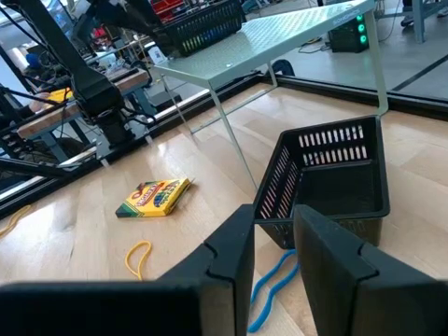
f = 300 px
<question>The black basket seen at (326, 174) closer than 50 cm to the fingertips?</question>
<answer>yes</answer>
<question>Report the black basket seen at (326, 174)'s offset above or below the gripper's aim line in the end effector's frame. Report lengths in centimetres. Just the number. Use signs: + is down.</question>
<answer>7.9</answer>
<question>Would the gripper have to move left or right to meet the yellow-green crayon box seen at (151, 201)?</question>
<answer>left</answer>
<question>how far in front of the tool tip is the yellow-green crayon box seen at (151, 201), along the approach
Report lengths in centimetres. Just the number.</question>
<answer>29.8</answer>
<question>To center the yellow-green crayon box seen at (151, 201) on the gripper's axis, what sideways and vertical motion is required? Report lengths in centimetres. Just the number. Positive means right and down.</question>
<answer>-15.2, 14.5</answer>
